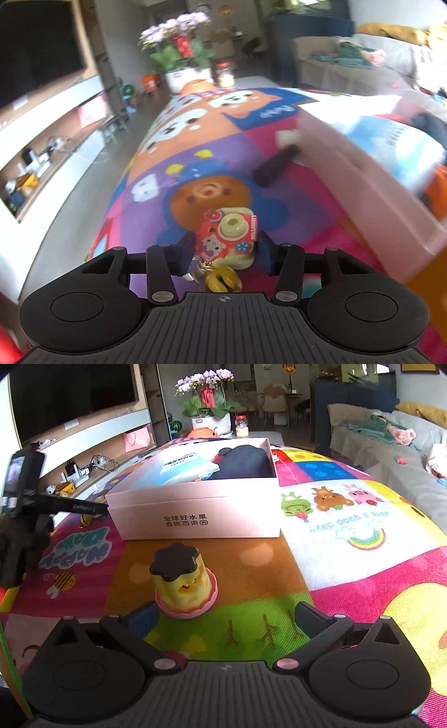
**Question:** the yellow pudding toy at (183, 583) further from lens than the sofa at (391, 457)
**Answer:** no

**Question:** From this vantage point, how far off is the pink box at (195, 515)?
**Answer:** Around 21.2 cm.

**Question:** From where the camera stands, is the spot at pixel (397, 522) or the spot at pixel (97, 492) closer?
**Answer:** Should be the spot at pixel (397, 522).

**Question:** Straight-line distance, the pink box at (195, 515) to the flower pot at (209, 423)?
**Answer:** approx 115.9 cm

